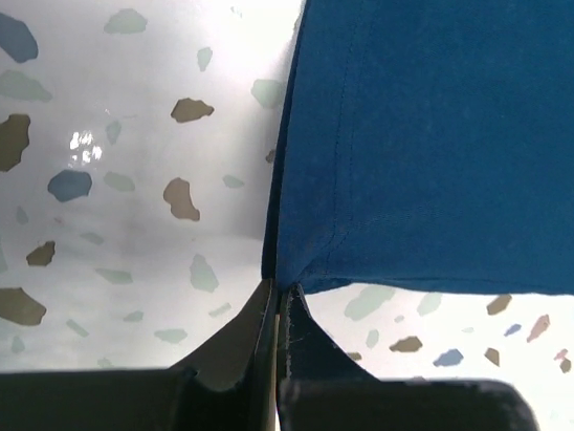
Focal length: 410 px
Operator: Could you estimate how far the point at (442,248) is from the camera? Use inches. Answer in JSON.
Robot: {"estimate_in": 7.7}
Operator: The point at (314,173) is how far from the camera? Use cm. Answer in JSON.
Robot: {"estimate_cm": 16.6}
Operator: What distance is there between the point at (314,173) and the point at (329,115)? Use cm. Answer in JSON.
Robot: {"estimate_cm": 2.4}
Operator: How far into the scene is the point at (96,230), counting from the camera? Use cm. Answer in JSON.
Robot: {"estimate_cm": 16.4}
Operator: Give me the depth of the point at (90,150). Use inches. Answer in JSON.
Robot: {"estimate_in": 6.0}
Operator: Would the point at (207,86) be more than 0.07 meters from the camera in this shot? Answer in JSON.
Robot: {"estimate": true}
